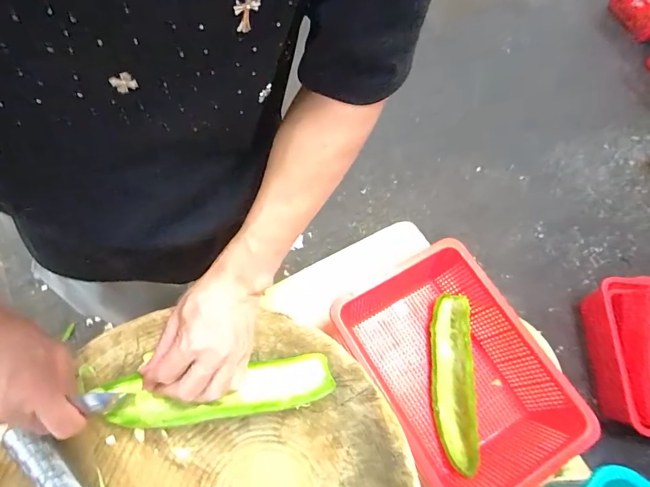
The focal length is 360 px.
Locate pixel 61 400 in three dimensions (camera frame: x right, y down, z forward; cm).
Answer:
(-22.0, 13.1, 27.3)

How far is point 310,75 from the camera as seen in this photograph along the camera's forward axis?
30.0 cm

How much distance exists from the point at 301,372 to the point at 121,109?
29.2 centimetres

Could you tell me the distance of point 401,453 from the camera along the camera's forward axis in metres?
0.359

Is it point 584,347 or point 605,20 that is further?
point 605,20

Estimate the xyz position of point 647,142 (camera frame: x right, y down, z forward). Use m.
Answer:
(1.491, -0.465, 1.830)

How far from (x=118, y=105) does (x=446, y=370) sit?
51.8cm

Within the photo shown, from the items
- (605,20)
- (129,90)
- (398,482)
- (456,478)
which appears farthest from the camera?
(605,20)

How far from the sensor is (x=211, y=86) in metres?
0.255

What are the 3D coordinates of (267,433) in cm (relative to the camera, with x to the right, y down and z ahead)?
(-6.0, 19.7, 35.5)

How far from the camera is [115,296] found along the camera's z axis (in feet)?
1.710

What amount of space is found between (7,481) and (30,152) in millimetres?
311

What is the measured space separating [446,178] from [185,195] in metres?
1.456

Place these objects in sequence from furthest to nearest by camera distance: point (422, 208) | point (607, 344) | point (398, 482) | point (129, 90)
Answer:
point (422, 208) > point (607, 344) > point (398, 482) > point (129, 90)

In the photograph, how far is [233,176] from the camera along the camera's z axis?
1.186 feet

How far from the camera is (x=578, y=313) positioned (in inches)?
53.81

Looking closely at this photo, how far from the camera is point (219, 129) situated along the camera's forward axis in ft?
0.978

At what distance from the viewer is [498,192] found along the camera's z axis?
1.701 metres

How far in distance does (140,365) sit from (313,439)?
19.7 cm

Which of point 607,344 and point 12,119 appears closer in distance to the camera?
point 12,119

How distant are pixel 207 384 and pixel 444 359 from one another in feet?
1.194

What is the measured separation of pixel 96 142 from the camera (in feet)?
0.861

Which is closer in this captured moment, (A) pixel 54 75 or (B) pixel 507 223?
(A) pixel 54 75
